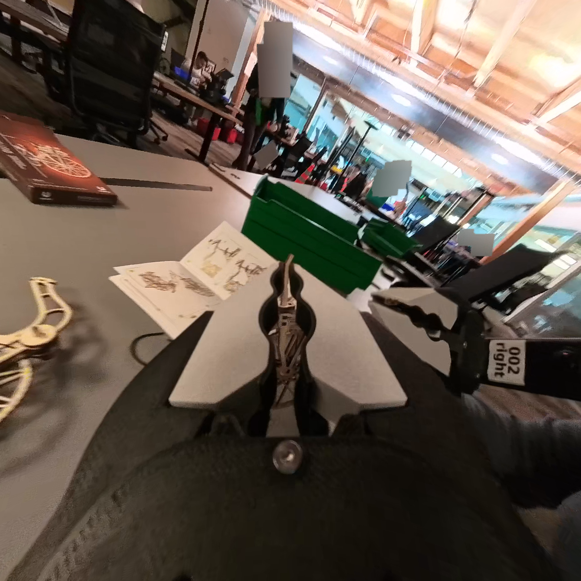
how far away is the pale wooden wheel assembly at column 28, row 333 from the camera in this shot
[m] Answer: 0.151
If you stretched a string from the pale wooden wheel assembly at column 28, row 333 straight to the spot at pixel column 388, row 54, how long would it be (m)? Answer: 6.609
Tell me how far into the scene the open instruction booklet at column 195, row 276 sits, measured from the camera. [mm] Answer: 322
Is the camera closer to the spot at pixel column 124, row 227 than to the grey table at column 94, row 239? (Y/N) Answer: N
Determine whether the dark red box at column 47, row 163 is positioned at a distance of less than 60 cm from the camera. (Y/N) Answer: Y
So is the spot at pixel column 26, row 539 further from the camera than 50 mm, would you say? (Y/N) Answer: Y
